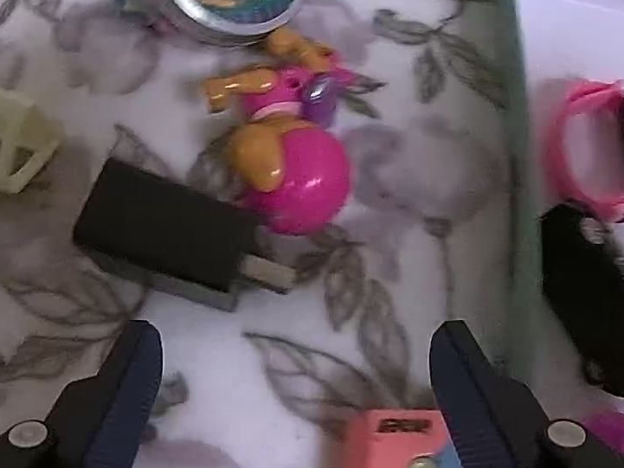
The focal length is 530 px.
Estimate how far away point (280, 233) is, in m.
0.177
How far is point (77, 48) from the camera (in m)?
0.227
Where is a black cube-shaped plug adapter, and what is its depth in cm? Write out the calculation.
Position in the image: (152, 230)
Endpoints: (84, 204), (292, 285)
Span in pixels = sqrt((292 - 84)^2 + (285 - 204)^2) = 223 px
Real span ≈ 6.8 cm
Depth = focal length * real span / span in pixels = 530 * 6.8 / 223 = 16.2 cm
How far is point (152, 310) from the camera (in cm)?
18.1
